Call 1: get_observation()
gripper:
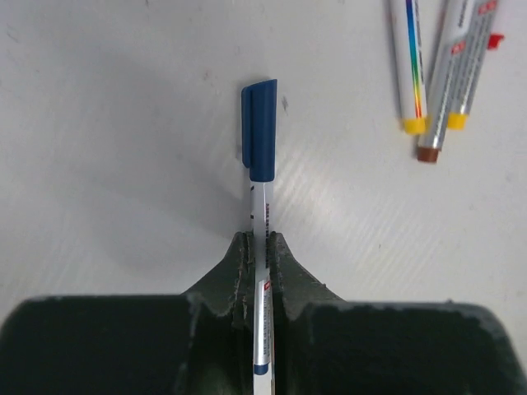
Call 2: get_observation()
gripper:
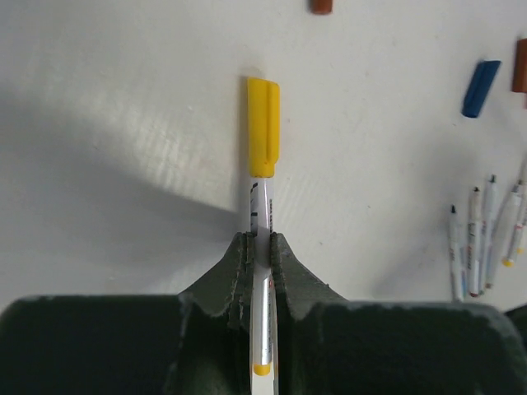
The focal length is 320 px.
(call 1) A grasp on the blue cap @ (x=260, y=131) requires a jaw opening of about 1.4 cm.
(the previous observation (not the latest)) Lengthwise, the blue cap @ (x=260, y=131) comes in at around 4.0 cm.
